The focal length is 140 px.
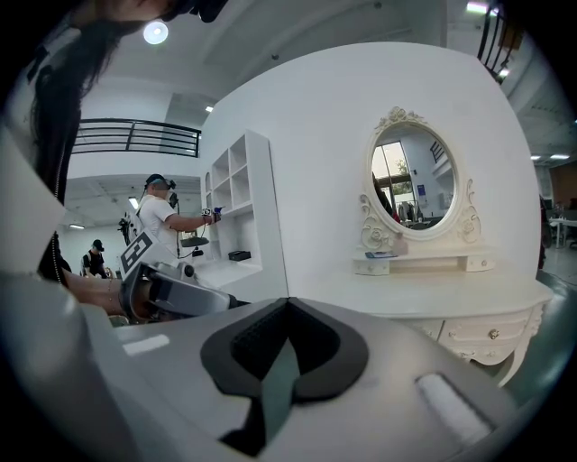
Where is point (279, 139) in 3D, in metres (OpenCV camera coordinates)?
(-0.087, -0.773, 1.047)

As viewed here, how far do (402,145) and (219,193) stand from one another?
1619 mm

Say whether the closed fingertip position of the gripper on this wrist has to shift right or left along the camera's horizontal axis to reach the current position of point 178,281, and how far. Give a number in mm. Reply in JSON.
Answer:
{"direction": "left", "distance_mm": 90}

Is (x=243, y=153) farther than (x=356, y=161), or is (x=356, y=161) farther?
(x=243, y=153)

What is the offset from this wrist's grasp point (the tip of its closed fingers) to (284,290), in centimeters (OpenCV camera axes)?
(-3.5, 48.3, 103.4)

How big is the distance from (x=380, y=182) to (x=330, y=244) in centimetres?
46.7

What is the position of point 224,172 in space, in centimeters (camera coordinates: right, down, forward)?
(-75.5, -65.6, 142.8)

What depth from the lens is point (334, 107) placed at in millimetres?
699

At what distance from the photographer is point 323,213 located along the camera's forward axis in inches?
34.12

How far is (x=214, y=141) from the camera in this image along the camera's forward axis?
196.9cm

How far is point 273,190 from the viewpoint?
1129 mm

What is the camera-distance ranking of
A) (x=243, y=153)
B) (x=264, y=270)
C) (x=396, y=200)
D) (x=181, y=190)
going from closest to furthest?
(x=396, y=200) < (x=264, y=270) < (x=243, y=153) < (x=181, y=190)

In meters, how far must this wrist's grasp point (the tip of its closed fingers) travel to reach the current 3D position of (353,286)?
0.54

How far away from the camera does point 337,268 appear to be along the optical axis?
0.83m

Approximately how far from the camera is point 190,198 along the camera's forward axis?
10.099 ft

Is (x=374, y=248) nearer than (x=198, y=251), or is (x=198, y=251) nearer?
(x=374, y=248)

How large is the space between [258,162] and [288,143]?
290 mm

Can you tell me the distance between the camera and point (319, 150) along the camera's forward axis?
2.706ft

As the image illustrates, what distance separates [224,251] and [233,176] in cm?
79.1

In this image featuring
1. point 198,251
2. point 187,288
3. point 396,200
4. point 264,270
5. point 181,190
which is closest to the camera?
point 187,288

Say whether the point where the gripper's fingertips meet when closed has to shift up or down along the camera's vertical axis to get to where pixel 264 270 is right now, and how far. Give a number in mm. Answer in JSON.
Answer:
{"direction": "down", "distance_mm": 257}

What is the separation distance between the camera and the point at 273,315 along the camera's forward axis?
0.08m

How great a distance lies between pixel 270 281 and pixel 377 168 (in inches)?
41.67

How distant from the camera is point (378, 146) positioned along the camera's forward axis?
0.60 meters

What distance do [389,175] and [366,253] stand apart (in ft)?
1.44

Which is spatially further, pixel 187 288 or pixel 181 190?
pixel 181 190

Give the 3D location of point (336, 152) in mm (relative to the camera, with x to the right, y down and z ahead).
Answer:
(293, -476, 749)
